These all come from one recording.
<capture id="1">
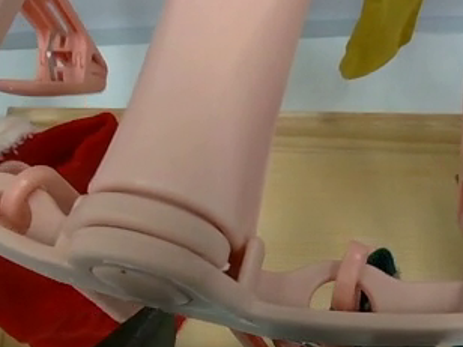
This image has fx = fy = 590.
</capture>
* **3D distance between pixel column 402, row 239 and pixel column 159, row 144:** 0.454 m
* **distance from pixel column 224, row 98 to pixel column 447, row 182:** 0.482 m
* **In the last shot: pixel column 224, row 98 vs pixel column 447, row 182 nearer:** Pixel column 224, row 98
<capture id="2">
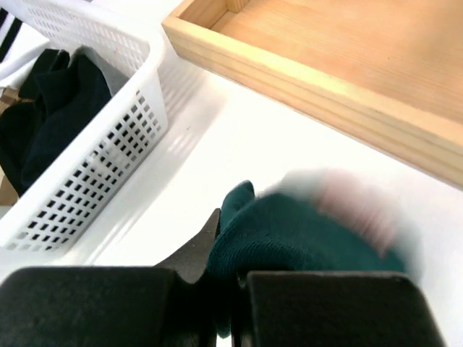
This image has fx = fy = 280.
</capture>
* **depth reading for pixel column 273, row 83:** 0.285 m
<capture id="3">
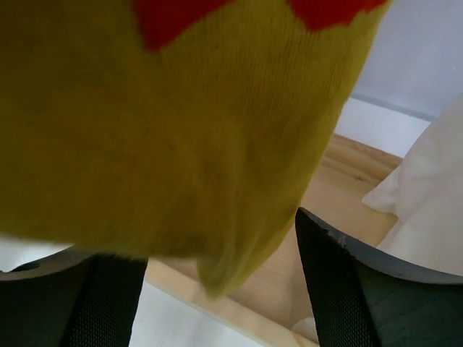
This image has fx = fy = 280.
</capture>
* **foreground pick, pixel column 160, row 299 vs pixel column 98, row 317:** Pixel column 98, row 317
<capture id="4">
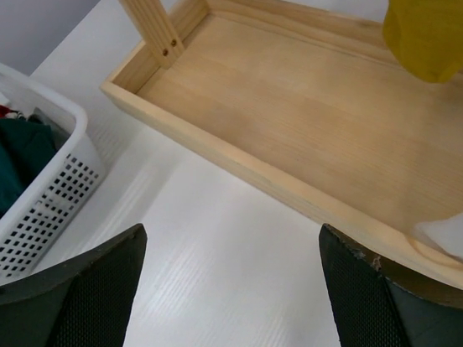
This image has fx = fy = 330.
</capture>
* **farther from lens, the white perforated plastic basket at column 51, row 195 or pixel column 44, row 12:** Pixel column 44, row 12
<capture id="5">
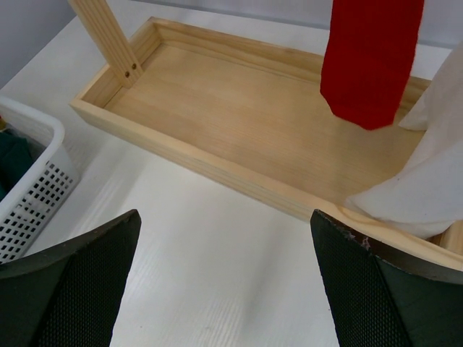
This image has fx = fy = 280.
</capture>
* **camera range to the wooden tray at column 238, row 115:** 0.455 m
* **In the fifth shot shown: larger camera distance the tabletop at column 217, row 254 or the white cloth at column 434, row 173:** The tabletop
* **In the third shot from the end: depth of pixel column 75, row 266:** 0.075 m
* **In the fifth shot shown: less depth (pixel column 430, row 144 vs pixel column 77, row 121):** Pixel column 430, row 144
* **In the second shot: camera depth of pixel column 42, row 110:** 0.320 m
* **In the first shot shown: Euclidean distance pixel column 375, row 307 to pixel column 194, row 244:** 0.036 m
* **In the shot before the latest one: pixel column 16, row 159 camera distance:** 0.376 m
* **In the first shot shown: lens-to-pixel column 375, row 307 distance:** 0.106 m
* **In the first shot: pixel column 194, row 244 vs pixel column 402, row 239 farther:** Pixel column 402, row 239
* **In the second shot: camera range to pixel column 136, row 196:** 0.300 m
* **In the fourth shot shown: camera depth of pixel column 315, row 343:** 0.296 m
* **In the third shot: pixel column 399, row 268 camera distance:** 0.076 m
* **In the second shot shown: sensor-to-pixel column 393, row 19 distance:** 0.312 m
